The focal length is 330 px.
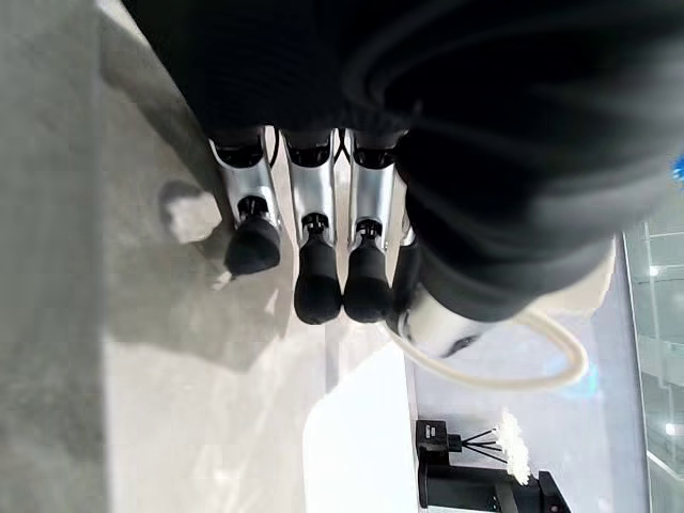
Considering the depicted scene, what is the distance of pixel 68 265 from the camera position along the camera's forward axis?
0.238 ft

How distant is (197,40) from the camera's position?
0.210 ft

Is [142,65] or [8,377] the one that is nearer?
[8,377]

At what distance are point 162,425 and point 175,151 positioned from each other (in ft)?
0.262

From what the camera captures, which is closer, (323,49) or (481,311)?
(323,49)

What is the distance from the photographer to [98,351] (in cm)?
7.7

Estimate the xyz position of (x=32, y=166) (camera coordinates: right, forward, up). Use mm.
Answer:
(-64, 68, 23)

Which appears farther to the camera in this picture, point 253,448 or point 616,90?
point 253,448

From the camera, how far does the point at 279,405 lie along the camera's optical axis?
145mm

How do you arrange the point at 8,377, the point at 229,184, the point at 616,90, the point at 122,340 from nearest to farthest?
the point at 616,90, the point at 8,377, the point at 122,340, the point at 229,184

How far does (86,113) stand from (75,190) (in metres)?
0.019

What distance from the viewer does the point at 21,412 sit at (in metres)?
0.063

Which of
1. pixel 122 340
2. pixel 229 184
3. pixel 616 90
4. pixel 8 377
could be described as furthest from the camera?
pixel 229 184

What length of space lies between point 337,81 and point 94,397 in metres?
0.086

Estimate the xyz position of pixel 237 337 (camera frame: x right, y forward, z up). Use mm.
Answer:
(-40, 122, -21)

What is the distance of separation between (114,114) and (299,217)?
0.068 m

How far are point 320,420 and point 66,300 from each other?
0.141 metres

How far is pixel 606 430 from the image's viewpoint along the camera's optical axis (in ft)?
1.750

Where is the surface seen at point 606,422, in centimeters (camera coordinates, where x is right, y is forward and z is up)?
(41.5, 53.4, -23.1)

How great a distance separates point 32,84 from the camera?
68mm

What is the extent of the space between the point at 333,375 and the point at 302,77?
0.176 m

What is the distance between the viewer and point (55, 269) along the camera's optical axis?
70mm

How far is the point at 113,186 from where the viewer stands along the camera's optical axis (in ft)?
0.272
